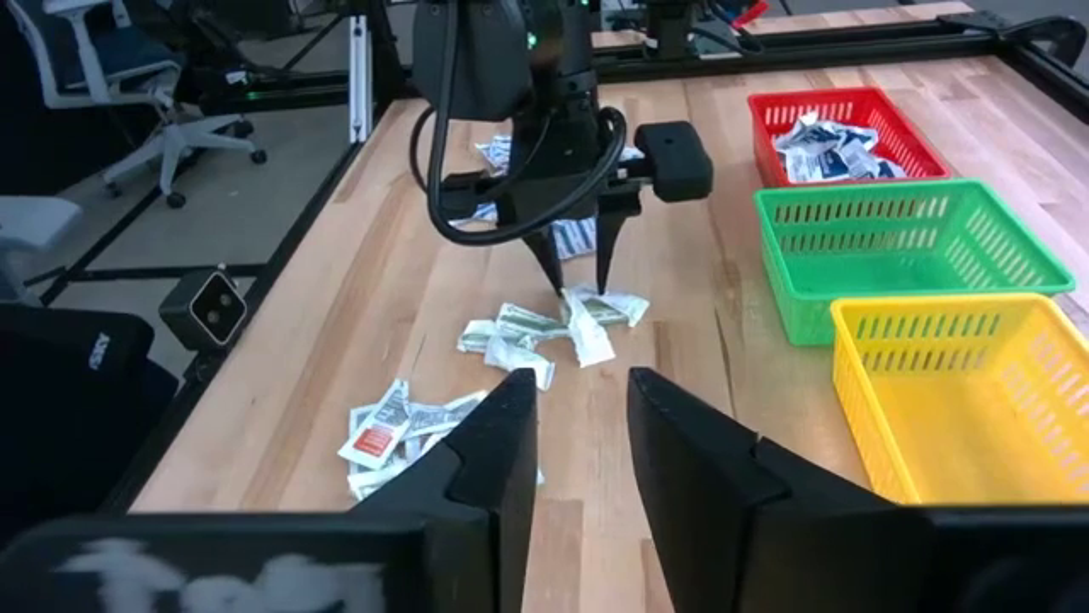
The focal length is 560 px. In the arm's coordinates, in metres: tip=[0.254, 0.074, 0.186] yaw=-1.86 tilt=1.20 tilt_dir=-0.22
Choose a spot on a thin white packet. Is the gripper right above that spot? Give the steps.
Thin white packet: at (596, 351)
Spot straight below the gripper: below the image
Offset right in the image ≈ -0.006 m
Offset up in the image ≈ 0.190 m
Image right, in the arm's axes = (cos(yaw), sin(yaw)) = (cos(-1.86), sin(-1.86)) = (-0.285, -0.958)
Image up, in the arm's axes = (-sin(yaw), cos(yaw)) = (0.958, -0.285)
Move = offset right × image right + offset up × image up = -0.006 × (-0.285, -0.958) + 0.190 × (0.958, -0.285) = (0.184, -0.048) m
Target = tip + move = (0.254, 0.074) + (0.184, -0.048) = (0.438, 0.026) m
Length of the move = √(0.184² + (-0.048)²) = 0.190 m
Lined up (within 0.02 m)? 0.190 ≥ 0.02, so no
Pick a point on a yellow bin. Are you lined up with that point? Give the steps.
Yellow bin: at (962, 366)
Spot straight below the gripper: below the image
Offset right in the image ≈ 0.207 m
Offset up in the image ≈ 0.147 m
Image right, in the arm's axes = (cos(yaw), sin(yaw)) = (cos(-1.86), sin(-1.86)) = (-0.285, -0.958)
Image up, in the arm's axes = (-sin(yaw), cos(yaw)) = (0.958, -0.285)
Move = offset right × image right + offset up × image up = 0.207 × (-0.285, -0.958) + 0.147 × (0.958, -0.285) = (0.082, -0.240) m
Target = tip + move = (0.254, 0.074) + (0.082, -0.240) = (0.336, -0.166) m
Length of the move = √(0.082² + (-0.240)²) = 0.254 m
Lined up (within 0.02 m)? 0.254 ≥ 0.02, so no
